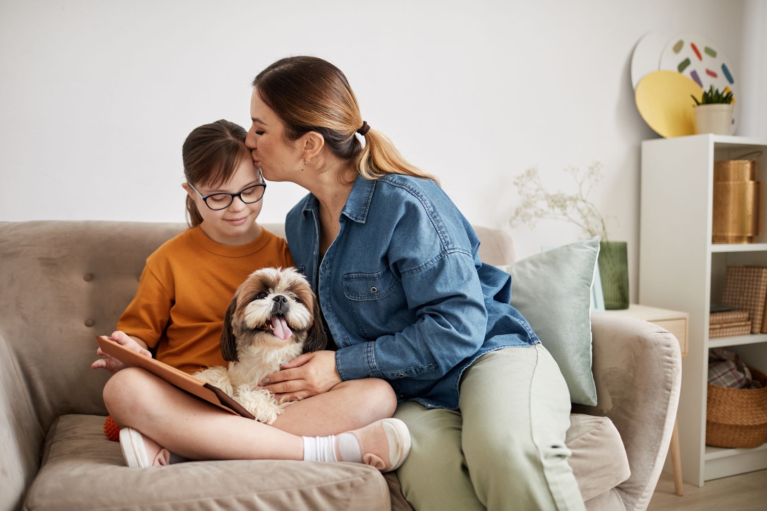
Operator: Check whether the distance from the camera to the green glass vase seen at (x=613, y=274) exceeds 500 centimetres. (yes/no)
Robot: No.
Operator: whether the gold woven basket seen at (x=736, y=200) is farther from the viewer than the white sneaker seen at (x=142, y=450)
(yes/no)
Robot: Yes.
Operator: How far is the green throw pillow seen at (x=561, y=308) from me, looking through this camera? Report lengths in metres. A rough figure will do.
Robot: 1.94 metres.
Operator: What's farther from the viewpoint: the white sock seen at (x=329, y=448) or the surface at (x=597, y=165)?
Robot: The surface at (x=597, y=165).
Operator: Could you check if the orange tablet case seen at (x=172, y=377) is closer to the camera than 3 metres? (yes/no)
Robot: Yes.
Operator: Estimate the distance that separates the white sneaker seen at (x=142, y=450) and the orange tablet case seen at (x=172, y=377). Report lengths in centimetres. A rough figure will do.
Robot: 16 centimetres.
